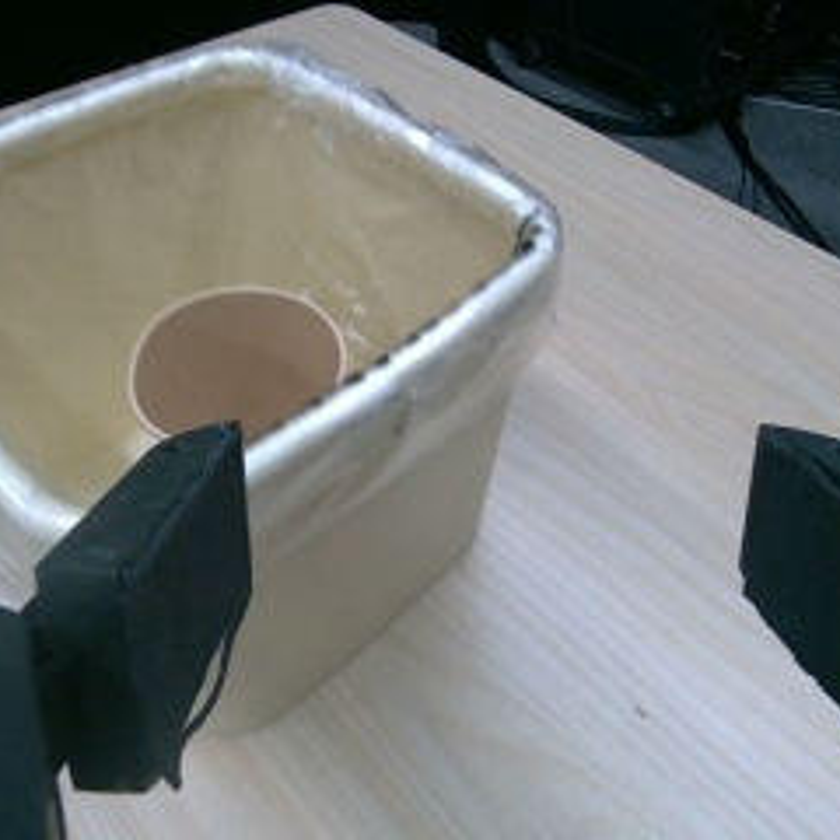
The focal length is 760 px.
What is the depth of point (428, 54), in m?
0.580
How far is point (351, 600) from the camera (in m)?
0.244
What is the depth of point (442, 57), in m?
0.575
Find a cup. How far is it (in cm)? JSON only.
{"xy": [236, 355], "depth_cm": 27.6}
